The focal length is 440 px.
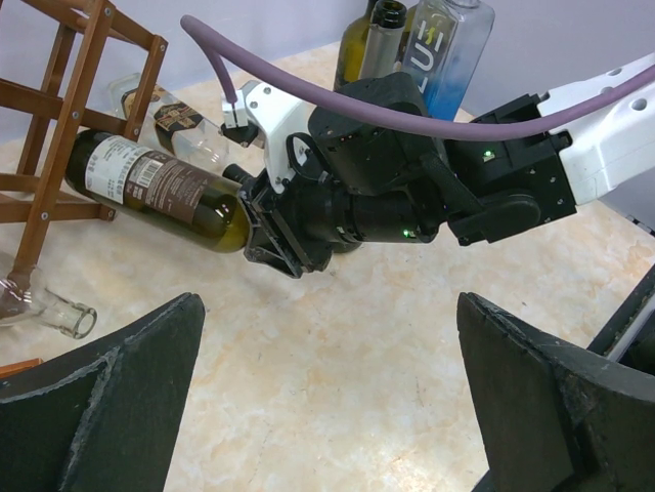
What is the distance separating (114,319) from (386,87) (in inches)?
14.83

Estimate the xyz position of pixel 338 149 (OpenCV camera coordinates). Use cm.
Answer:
(0.6, -5.8, 26.4)

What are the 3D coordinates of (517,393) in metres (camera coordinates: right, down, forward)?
(0.044, 0.034, 0.102)

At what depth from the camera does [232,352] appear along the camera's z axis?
46.5cm

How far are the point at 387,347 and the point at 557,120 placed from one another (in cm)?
31.3

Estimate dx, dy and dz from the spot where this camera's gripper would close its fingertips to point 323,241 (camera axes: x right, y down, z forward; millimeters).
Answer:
(-4, -23, 238)

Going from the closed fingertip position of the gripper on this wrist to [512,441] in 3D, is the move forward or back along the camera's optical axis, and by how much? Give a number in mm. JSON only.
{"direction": "back", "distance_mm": 45}

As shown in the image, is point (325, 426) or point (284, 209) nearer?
point (284, 209)

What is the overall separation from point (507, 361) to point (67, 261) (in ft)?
1.725

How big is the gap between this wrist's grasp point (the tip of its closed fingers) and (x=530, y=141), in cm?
18.7

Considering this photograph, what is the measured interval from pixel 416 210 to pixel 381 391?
0.239 metres

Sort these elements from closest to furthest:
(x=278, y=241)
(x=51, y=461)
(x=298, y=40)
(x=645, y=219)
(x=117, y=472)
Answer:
(x=51, y=461), (x=117, y=472), (x=278, y=241), (x=645, y=219), (x=298, y=40)

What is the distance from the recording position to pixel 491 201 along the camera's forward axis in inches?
10.83

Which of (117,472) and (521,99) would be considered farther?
(521,99)

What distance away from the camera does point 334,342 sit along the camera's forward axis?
488 mm

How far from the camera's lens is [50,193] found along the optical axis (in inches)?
16.81

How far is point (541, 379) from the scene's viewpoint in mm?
90

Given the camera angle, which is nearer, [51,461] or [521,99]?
[51,461]

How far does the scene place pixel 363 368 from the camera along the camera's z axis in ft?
1.555

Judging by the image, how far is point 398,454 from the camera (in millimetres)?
423

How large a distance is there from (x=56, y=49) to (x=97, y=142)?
0.402 feet

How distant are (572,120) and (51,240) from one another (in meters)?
0.542

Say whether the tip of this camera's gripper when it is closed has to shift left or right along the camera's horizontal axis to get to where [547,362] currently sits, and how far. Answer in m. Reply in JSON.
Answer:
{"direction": "right", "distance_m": 0.044}

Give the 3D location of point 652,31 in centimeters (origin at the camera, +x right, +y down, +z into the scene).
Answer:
(46.4, -30.6, 62.3)

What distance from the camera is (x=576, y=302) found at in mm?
570

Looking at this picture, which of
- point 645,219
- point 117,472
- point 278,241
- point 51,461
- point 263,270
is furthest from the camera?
point 645,219

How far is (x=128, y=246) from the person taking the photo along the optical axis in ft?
1.735
